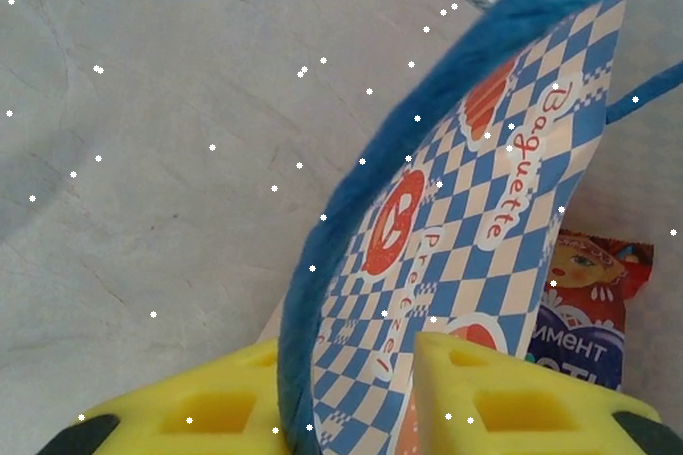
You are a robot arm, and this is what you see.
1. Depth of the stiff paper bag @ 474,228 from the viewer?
15.3cm.
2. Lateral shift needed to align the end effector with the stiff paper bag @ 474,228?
3.3cm right.
